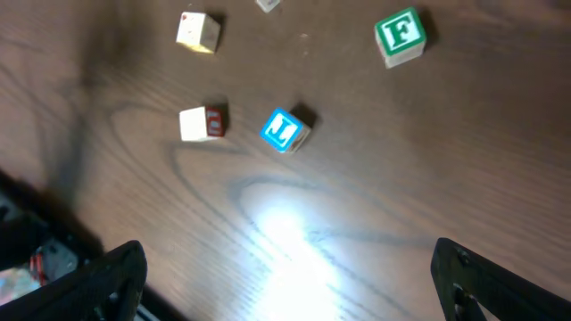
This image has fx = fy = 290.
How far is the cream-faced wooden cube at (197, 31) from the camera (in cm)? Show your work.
Real size ≈ 4.0 cm
Opposite edges: (178, 28), (218, 36)
Apparent size = sqrt((218 - 178)^2 + (36 - 28)^2) = 41 px
Distance from the camera = focal length * real size / apparent size = 290 * 4.0 / 41 = 28.3 cm
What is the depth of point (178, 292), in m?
0.33
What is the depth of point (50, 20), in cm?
41.3
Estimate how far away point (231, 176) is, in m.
0.30
